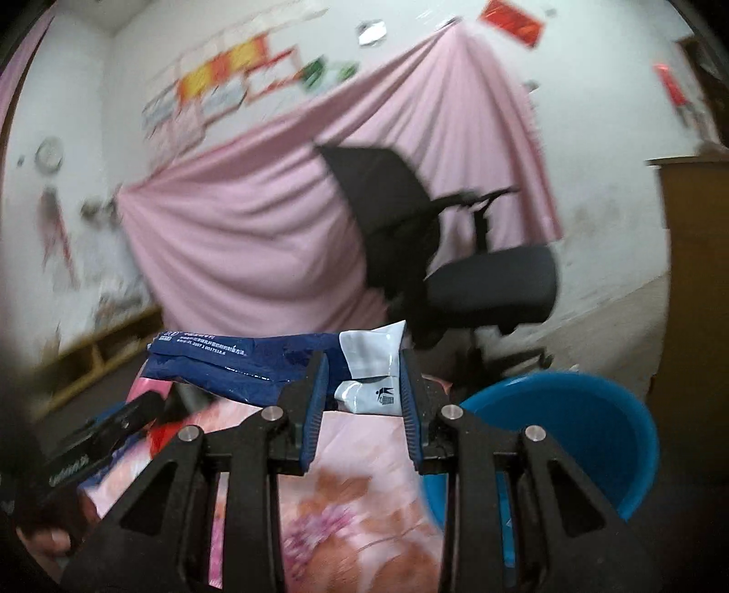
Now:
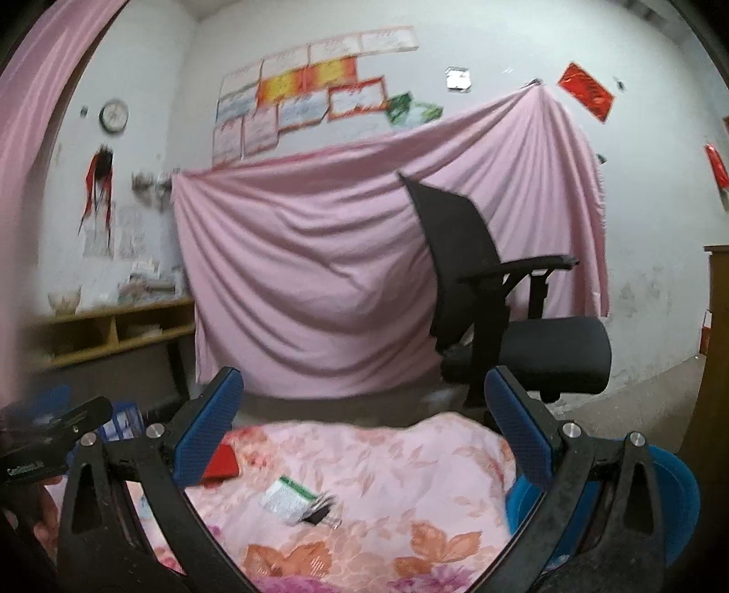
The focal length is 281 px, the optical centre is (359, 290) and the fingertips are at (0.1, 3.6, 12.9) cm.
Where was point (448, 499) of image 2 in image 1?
[348, 444]
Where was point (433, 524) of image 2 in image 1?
[331, 469]
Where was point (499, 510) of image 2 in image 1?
[397, 454]
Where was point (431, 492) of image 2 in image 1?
[337, 438]
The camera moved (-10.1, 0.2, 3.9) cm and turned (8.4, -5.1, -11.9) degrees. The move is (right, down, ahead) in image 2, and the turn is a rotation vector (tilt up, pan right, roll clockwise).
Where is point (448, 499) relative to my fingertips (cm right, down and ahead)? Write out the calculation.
Match in image 1: (348, 444)
Lens distortion: too large to triangulate
Depth by eye ~ 18.3 cm
Right of the camera ~ 7.7 cm
Down from the camera ~ 18.0 cm
From the fingertips = (right, down, depth) - fingertips = (7.7, 18.0, 18.3) - (0.1, 3.6, 12.9) = (7.6, 14.4, 5.4) cm
Would closing now pinch that exact spot? no
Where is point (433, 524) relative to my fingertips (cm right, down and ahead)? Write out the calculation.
Match in image 1: (331, 469)
Lens distortion: too large to triangulate
Depth by eye ~ 15.9 cm
Right of the camera ~ 6.0 cm
Down from the camera ~ 18.7 cm
From the fingertips = (right, down, depth) - fingertips = (6.0, 18.7, 15.9) - (0.1, 3.6, 12.9) = (5.9, 15.1, 3.0) cm
Would closing now pinch that exact spot? no
